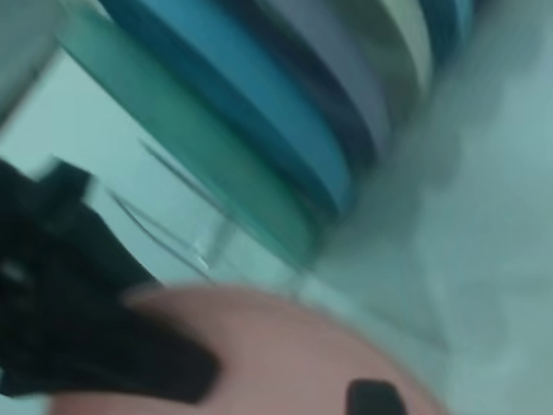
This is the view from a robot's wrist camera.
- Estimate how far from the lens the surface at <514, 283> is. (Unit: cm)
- 39.0 centimetres.
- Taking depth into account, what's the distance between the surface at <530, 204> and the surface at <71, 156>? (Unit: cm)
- 47.0 centimetres.
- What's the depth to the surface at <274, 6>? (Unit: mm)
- 331 millimetres.
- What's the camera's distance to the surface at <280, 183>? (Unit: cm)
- 40.0 centimetres.
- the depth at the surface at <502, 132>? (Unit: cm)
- 43.7 centimetres.
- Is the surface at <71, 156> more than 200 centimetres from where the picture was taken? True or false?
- False.
